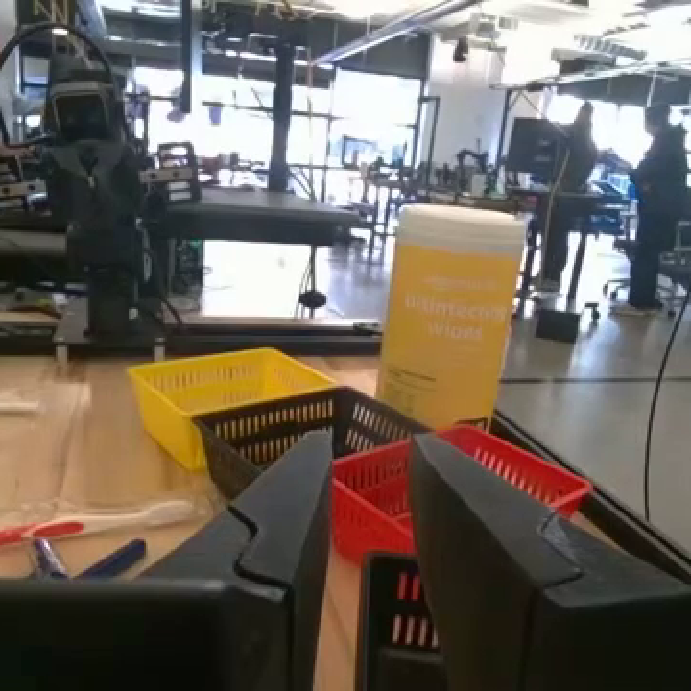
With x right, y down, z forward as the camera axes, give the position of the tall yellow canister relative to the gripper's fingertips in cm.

(9.4, -10.3, 37.8)

